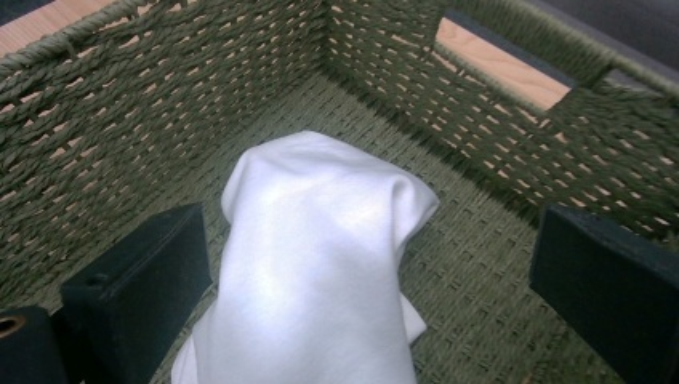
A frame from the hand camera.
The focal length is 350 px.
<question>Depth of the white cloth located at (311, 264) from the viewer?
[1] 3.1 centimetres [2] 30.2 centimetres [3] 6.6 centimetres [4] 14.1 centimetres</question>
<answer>4</answer>
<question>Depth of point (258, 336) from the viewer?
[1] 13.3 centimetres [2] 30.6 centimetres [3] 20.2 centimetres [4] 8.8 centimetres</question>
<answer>1</answer>
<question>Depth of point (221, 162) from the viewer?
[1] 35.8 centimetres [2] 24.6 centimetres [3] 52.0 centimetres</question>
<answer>2</answer>
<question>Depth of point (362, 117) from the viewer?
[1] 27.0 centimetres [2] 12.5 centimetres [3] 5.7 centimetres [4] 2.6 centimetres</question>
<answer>1</answer>
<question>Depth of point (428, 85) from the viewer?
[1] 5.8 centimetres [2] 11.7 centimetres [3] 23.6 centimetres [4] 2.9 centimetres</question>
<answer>3</answer>
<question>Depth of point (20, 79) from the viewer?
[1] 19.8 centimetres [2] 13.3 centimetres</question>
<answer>2</answer>
